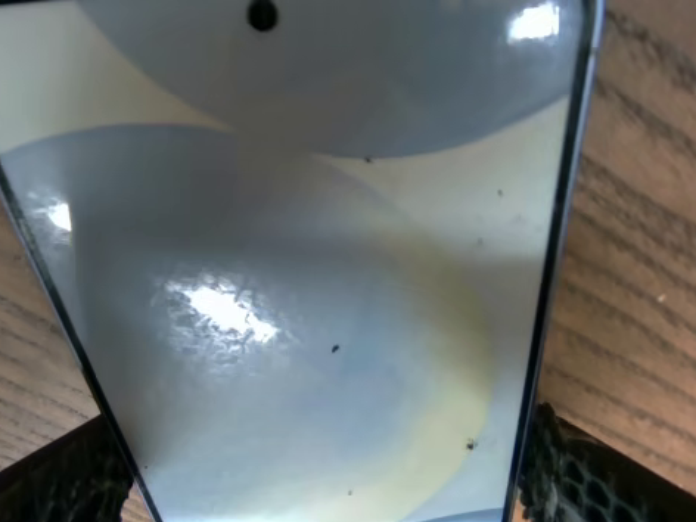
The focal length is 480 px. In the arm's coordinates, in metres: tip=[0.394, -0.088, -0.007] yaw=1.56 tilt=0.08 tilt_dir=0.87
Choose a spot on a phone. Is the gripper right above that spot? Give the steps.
Phone: pixel (283, 164)
Where the gripper would land: (328, 436)
Offset right in the image ≈ -0.007 m
Offset up in the image ≈ 0.056 m
Image right, in the arm's axes = (cos(yaw), sin(yaw)) = (cos(1.56), sin(1.56)) = (0.011, 1.000)
Image up, in the arm's axes = (-sin(yaw), cos(yaw)) = (-1.000, 0.011)
Move = offset right * image right + offset up * image up = -0.007 * (0.011, 1.000) + 0.056 * (-1.000, 0.011) = (-0.056, -0.006) m
New position = tip + move = (0.394, -0.088) + (-0.056, -0.006) = (0.338, -0.094) m
Length of the move = sqrt((-0.056)^2 + (-0.006)^2) = 0.056 m
Lined up (within 0.02 m)? 0.056 >= 0.02, so no
